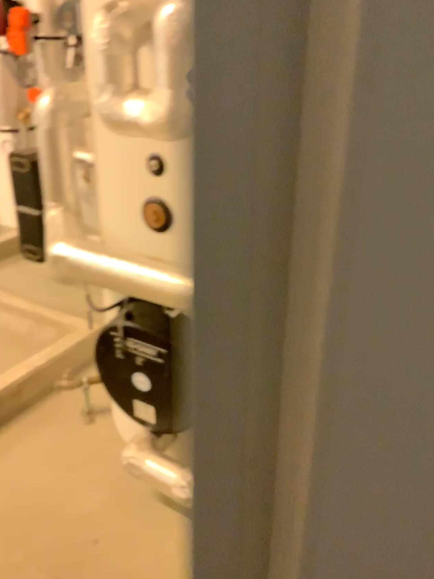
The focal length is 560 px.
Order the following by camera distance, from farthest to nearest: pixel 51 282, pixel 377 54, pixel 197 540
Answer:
pixel 51 282
pixel 197 540
pixel 377 54

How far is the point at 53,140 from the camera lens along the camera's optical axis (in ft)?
5.61

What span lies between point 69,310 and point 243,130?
9.38 feet

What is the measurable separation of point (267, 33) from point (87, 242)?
1500mm

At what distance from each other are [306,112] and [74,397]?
227 centimetres

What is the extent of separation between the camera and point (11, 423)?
2.13 metres

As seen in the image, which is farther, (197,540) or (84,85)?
(84,85)

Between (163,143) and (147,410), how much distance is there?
808 millimetres

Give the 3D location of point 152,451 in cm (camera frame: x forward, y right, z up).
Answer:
(175, -20, -50)

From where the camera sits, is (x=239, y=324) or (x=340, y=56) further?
(x=239, y=324)

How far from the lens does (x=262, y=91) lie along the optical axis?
133 mm

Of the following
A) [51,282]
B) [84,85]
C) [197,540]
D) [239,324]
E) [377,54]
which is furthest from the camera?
[51,282]

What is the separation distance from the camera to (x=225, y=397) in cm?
18

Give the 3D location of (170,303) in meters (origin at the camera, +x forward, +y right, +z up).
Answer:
(1.42, -0.12, -0.03)

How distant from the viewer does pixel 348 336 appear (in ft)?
0.42

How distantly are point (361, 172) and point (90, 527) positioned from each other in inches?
70.8

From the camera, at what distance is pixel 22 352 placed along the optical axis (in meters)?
2.58

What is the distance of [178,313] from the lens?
1580 millimetres

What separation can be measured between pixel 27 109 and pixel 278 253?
2969mm

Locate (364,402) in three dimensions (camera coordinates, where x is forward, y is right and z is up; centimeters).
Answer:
(13, 3, -3)

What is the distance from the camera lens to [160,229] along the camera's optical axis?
1560 mm

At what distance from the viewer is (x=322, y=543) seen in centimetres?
15
